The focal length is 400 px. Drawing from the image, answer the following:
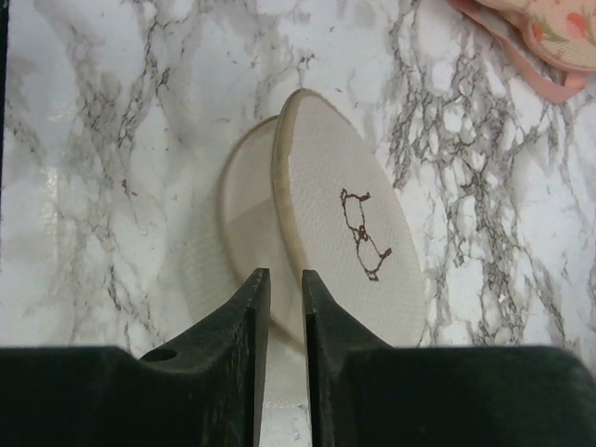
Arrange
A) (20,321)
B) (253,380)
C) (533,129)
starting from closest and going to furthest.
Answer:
(253,380)
(20,321)
(533,129)

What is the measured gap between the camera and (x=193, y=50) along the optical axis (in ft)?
1.02

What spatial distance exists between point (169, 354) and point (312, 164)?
0.14 meters

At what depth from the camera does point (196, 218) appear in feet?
0.97

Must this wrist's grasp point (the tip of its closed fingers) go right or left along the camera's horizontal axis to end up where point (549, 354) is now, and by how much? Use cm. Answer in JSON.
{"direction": "right", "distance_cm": 2.7}

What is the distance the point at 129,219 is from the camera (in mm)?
283

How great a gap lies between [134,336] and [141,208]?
8.9cm

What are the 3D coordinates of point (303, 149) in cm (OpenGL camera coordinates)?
(0.3, 3.7, -20.1)

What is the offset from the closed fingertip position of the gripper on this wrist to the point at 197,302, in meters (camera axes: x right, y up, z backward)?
(-0.067, -0.037, -0.140)

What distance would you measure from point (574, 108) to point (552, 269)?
18.1 cm

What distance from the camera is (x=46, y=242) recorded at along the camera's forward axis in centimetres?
26.5

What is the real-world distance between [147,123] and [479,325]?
326 mm

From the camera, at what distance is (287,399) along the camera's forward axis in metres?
0.29

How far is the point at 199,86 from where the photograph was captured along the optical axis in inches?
12.15

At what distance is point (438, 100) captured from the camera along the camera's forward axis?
1.234 feet

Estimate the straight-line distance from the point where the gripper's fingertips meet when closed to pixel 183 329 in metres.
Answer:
0.16

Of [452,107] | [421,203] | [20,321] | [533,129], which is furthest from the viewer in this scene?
[533,129]

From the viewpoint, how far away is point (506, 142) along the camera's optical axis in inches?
15.58

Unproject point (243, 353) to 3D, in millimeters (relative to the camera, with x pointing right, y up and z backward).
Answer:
(-11, -27, -83)

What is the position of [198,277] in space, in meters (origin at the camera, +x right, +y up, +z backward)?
(-0.071, -0.039, -0.292)

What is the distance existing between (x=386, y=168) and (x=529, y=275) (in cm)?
18.1

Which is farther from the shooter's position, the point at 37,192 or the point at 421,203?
the point at 421,203

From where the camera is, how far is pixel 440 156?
36.9cm

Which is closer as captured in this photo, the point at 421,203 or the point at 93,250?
the point at 93,250

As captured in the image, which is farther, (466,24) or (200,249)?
(466,24)

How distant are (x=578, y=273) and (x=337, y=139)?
330mm

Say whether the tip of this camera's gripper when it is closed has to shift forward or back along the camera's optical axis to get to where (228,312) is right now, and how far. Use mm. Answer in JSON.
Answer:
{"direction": "back", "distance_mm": 49}
